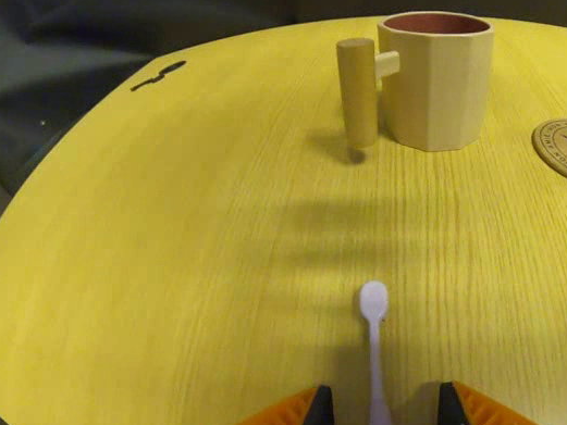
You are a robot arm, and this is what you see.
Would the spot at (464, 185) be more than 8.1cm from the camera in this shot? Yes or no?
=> yes
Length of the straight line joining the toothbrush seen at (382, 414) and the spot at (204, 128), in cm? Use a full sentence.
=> The 3D distance between the toothbrush seen at (382, 414) and the spot at (204, 128) comes to 31.4cm.
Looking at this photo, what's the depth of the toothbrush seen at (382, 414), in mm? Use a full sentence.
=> The toothbrush seen at (382, 414) appears at a camera distance of 120mm.
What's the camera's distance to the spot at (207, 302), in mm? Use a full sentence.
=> In camera coordinates, the spot at (207, 302) has a depth of 191mm.
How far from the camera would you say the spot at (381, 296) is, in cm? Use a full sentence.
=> The spot at (381, 296) is at a depth of 15.9cm.
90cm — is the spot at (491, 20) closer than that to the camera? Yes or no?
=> yes
